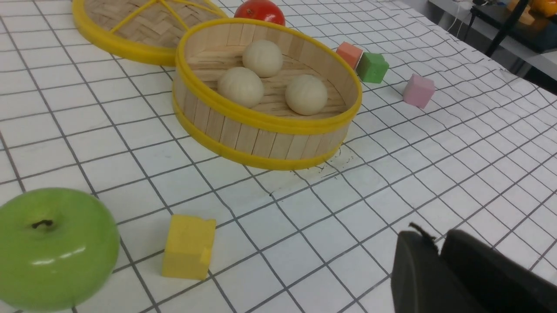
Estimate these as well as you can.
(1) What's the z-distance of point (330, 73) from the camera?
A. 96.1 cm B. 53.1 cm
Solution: B.
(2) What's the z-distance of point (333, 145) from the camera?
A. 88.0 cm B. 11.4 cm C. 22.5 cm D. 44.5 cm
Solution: D.
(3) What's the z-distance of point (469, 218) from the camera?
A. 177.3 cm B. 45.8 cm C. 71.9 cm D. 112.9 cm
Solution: B.
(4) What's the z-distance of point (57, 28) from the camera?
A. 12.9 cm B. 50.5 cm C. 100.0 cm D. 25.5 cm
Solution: B.
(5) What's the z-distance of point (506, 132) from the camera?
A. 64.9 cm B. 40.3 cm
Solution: A.
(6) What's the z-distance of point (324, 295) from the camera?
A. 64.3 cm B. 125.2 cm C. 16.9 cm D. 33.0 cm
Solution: D.
